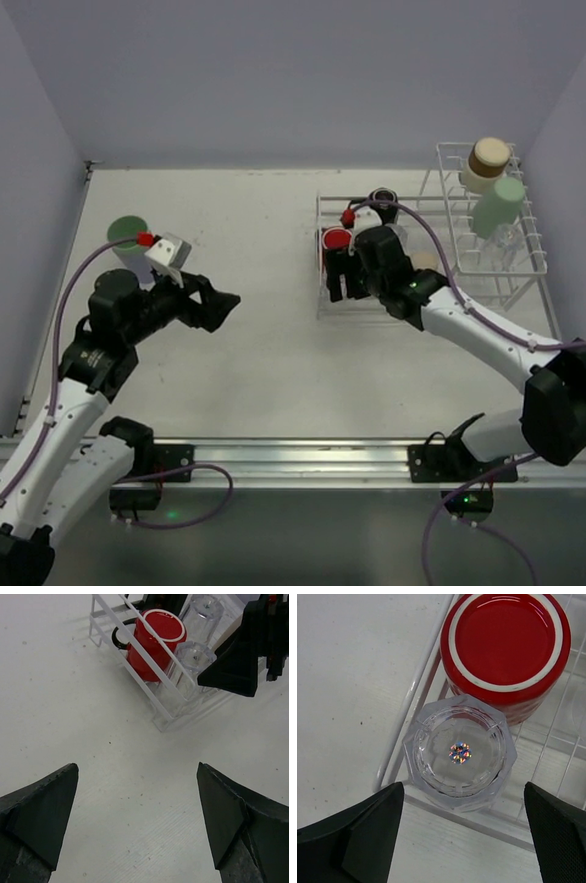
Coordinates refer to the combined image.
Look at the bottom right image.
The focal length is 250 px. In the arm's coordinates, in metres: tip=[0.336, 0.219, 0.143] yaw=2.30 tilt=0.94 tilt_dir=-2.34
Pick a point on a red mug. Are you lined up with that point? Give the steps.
Red mug: pixel (503, 645)
Where the gripper would land, going straight down: (461, 780)
Offset right in the image ≈ 0.025 m
Offset up in the image ≈ 0.082 m
Image right, in the arm's axes = (cos(yaw), sin(yaw)) = (cos(2.30), sin(2.30)) = (-0.666, 0.746)
Image up, in the arm's axes = (-sin(yaw), cos(yaw)) = (-0.746, -0.666)
Move = offset right * image right + offset up * image up = 0.025 * (-0.666, 0.746) + 0.082 * (-0.746, -0.666) = (-0.078, -0.036) m
Goal = tip + move = (0.336, 0.219) + (-0.078, -0.036) = (0.258, 0.183) m
Length of the move = sqrt((-0.078)^2 + (-0.036)^2) = 0.086 m
Lined up (within 0.02 m)? 0.086 >= 0.02, so no
